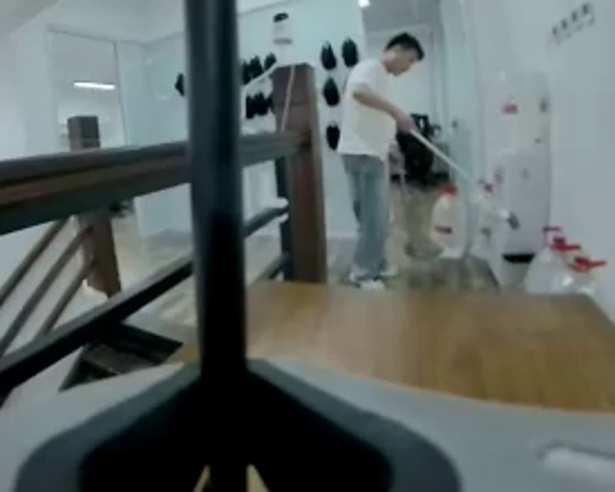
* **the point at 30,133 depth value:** 2.2 metres
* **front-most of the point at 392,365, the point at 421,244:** the point at 392,365
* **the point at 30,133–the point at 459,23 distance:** 4.3 metres
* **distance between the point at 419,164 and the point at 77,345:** 4.8 metres
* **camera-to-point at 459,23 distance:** 3.0 metres
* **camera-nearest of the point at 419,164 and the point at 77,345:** the point at 77,345
